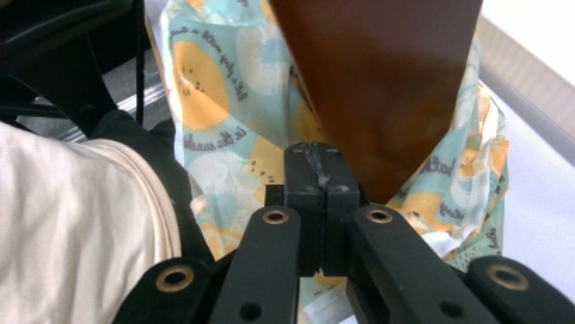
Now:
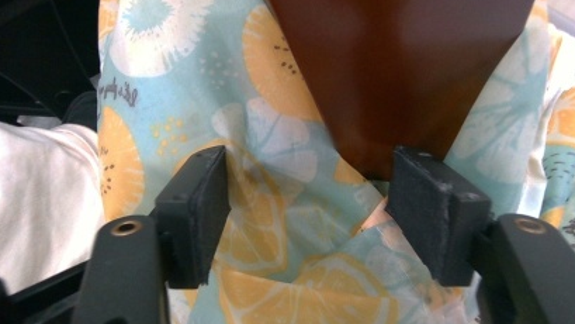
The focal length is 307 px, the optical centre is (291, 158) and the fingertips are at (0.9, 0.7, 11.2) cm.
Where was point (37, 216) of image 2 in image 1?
[103, 218]
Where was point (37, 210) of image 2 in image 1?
[103, 214]
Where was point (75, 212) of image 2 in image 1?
[127, 215]
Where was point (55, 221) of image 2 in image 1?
[114, 223]
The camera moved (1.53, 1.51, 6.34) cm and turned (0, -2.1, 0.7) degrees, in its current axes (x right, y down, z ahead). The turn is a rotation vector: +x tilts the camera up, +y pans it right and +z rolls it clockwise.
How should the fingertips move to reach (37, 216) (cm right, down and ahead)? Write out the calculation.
Same point in image 1: (103, 218)
Lens distortion: small
With the camera's turn undone = (103, 218) rotated by (0, 2.1, -0.7) degrees = (119, 219)
Parallax in x = 119 - 37 = 82 px
Pixels from centre = 119 - 291 = -172 px
Depth = (focal length * move right - pixels from centre * move ahead) / parallax = (307 * 1.53 - (-172) * 6.34) / 82 = (469.71 - (-1090.48)) / 82 = 1560.19 / 82 = 19.0 cm
Right of the camera ~ -16.0 cm
Down from the camera ~ 3.6 cm
From the fingertips = (right, down, depth) - fingertips = (-16.0, 3.6, 19.0) - (0.9, 0.7, 11.2) = (-16.9, 2.9, 7.8) cm
Between the fingers? no
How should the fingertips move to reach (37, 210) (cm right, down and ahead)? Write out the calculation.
Same point in image 1: (103, 214)
Lens distortion: small
With the camera's turn undone = (103, 214) rotated by (0, 2.1, -0.7) degrees = (119, 215)
Parallax in x = 119 - 37 = 82 px
Pixels from centre = 119 - 291 = -172 px
Depth = (focal length * move right - pixels from centre * move ahead) / parallax = (307 * 1.53 - (-172) * 6.34) / 82 = (469.71 - (-1090.48)) / 82 = 1560.19 / 82 = 19.0 cm
Right of the camera ~ -16.0 cm
Down from the camera ~ 3.2 cm
From the fingertips = (right, down, depth) - fingertips = (-16.0, 3.2, 19.0) - (0.9, 0.7, 11.2) = (-16.9, 2.5, 7.8) cm
Between the fingers? no
